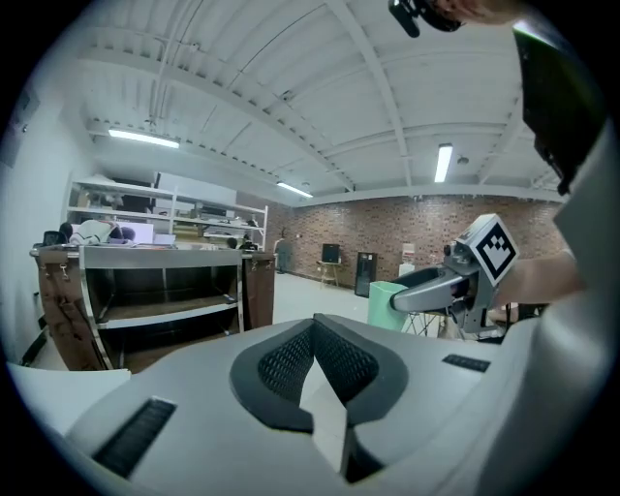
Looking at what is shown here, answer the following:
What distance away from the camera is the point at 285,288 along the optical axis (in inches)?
138.54

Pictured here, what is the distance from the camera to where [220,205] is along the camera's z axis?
8.897 ft

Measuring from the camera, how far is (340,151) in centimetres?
234.7

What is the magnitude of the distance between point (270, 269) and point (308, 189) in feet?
13.334

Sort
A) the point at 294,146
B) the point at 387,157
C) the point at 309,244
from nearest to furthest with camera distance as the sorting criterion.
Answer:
the point at 294,146 < the point at 387,157 < the point at 309,244

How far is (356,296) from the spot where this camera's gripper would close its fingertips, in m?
3.448

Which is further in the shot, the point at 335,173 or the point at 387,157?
the point at 335,173

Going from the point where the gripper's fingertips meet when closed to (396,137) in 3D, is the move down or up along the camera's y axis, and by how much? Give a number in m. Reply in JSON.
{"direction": "up", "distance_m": 1.588}

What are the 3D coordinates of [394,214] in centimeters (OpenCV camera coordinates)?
(199.2, -76.5, 322.5)

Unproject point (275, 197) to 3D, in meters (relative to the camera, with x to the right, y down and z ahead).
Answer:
(-1.148, -1.548, 4.410)

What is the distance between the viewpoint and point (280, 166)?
3.094m

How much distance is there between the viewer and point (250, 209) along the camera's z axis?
10.231 ft

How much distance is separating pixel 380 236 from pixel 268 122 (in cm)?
325.2

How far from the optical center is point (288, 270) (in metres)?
5.229

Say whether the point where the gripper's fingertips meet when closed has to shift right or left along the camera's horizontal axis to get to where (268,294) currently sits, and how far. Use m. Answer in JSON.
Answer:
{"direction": "left", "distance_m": 0.307}

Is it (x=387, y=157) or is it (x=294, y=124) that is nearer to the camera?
(x=294, y=124)

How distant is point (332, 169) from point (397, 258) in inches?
98.52

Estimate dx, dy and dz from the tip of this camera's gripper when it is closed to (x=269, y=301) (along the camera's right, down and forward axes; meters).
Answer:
(-0.306, 0.339, 0.866)

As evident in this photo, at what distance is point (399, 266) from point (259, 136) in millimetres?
3654

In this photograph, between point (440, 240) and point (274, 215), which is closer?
point (440, 240)

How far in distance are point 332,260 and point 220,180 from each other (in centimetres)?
342.8

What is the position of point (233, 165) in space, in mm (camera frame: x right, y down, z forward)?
(-1699, -1768, 2733)

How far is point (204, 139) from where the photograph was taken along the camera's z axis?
191.3 centimetres

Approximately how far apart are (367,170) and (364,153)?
68.0 cm

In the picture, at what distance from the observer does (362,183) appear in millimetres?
3719

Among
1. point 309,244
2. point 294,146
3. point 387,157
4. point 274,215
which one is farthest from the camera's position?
point 274,215

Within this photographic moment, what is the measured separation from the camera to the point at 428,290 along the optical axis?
0.142 meters
